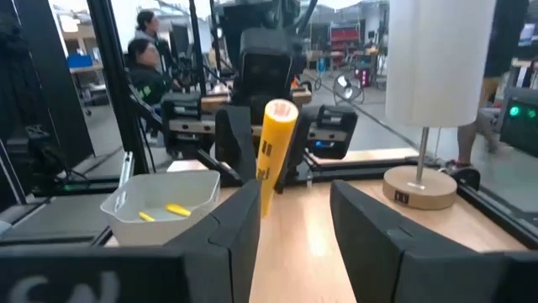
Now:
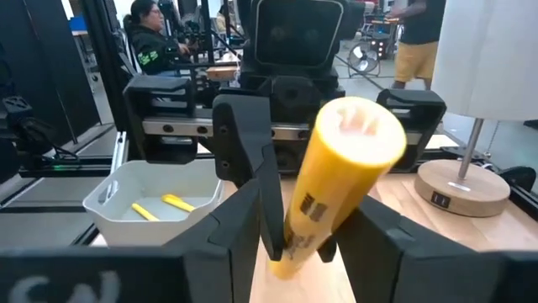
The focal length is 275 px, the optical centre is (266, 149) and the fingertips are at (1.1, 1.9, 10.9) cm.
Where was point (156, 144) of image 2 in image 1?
[173, 139]
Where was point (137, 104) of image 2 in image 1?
[165, 110]
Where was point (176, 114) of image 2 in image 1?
[190, 118]
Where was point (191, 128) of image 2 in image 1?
[200, 127]
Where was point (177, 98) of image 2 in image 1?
[191, 108]
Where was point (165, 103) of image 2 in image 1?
[182, 112]
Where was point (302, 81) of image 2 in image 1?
[268, 96]
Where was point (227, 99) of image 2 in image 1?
[224, 107]
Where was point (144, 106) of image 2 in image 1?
[169, 112]
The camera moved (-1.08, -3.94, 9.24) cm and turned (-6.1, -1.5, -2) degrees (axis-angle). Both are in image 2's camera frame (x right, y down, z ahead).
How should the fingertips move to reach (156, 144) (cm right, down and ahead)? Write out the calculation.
Match in image 1: (173, 139)
Lens distortion: small
With the camera's turn undone = (173, 139) rotated by (6.1, 1.5, 2) degrees = (181, 107)
Disparity in y = 107 - 144 = -37 px
Pixels from centre = 107 - 149 = -42 px
Depth = (focal length · move down - pixels from centre · move ahead) / disparity = (275 · (-3.94) - (-42) · 9.24) / (-37) = (-1083.5 - (-388.08)) / (-37) = -695.42 / (-37) = 18.8 cm
Right of the camera = (x - centre x) · depth / focal length = (156 - 266) · 18.8 / 275 = -7.5 cm
Down from the camera = (y - centre y) · depth / focal length = (144 - 149) · 18.8 / 275 = -0.3 cm
From the fingertips = (right, down, depth) - fingertips = (-7.5, -0.3, 18.8) - (1.1, 1.9, 10.9) = (-8.6, -2.2, 7.9) cm
Between the fingers? no
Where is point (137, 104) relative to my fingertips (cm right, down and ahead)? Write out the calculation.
Match in image 1: (165, 110)
Lens distortion: small
With the camera's turn undone = (165, 110) rotated by (6.1, 1.5, 2) degrees = (173, 77)
Disparity in x = 173 - 137 = 36 px
Pixels from centre = 173 - 266 = -93 px
Depth = (focal length · move right - pixels from centre · move ahead) / disparity = (275 · (-1.08) - (-93) · 9.24) / 36 = (-297 - (-859.32)) / 36 = 562.32 / 36 = 15.6 cm
Right of the camera = (x - centre x) · depth / focal length = (137 - 266) · 15.6 / 275 = -7.3 cm
Down from the camera = (y - centre y) · depth / focal length = (104 - 149) · 15.6 / 275 = -2.6 cm
From the fingertips = (right, down, depth) - fingertips = (-7.3, -2.6, 15.6) - (1.1, 1.9, 10.9) = (-8.4, -4.5, 4.7) cm
Between the fingers? no
